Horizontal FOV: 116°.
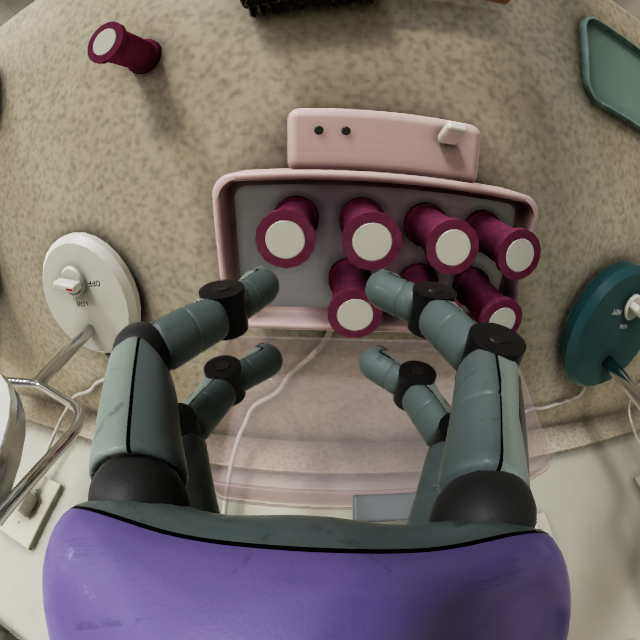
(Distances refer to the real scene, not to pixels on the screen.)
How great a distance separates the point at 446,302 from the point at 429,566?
0.276ft

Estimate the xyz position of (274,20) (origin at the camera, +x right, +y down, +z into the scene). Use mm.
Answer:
(-35, -233, 164)

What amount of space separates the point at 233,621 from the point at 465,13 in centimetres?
33.2

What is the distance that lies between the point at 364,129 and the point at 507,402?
19.1cm

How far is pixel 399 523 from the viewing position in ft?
0.957

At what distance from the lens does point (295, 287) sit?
24.8cm

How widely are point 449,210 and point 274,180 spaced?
0.130m

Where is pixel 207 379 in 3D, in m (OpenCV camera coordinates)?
(-0.045, 0.024, 0.120)

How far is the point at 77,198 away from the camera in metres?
0.234

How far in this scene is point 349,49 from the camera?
177 millimetres

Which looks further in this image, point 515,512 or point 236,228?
point 236,228

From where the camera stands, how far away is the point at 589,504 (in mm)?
260

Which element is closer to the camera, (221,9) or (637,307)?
(221,9)

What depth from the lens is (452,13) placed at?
0.494 ft

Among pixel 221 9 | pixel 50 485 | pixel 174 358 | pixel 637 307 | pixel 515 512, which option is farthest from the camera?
pixel 50 485

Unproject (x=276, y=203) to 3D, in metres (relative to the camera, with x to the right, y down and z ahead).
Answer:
(-0.031, -0.084, 0.215)

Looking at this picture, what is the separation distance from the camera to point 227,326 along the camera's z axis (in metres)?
0.099

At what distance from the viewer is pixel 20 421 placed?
126 mm

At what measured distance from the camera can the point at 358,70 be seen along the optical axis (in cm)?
18.6

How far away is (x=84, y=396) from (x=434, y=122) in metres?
0.542

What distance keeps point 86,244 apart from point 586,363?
0.562 m

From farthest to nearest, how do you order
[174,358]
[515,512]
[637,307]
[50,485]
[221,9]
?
[50,485]
[637,307]
[221,9]
[174,358]
[515,512]

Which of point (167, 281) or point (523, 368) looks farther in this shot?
point (523, 368)
